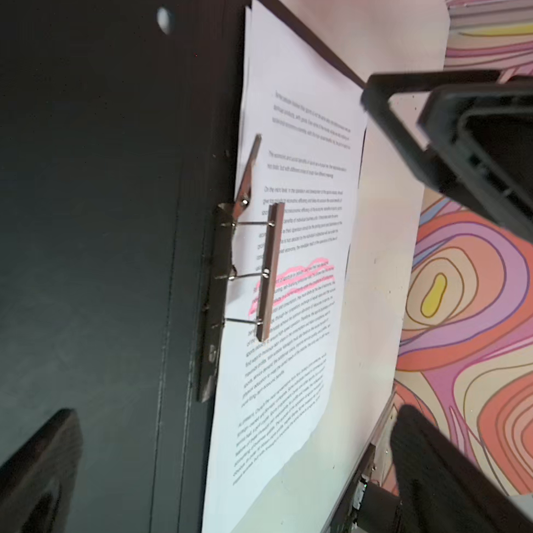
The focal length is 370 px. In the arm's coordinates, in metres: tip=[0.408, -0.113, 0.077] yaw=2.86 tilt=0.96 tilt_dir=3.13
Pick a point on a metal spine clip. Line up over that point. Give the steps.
Metal spine clip: at (229, 211)
Going straight down, the gripper lands at: (78, 350)
Offset right in the picture ~ 0.086 m
Offset up in the picture ~ 0.032 m
Picture right, in the arm's axes = (cos(yaw), sin(yaw)) = (cos(2.86), sin(2.86)) = (-0.961, 0.278)
Picture up, in the arm's axes = (-sin(yaw), cos(yaw)) = (-0.278, -0.961)
Move = offset right * picture right + offset up * picture up = 0.086 * (-0.961, 0.278) + 0.032 * (-0.278, -0.961) = (-0.092, -0.007) m
Target = tip + move = (0.408, -0.113) + (-0.092, -0.007) = (0.316, -0.120) m
Length of the move = sqrt((-0.092)**2 + (-0.007)**2) = 0.092 m
Already lined up (within 0.02 m)? 0.092 >= 0.02, so no
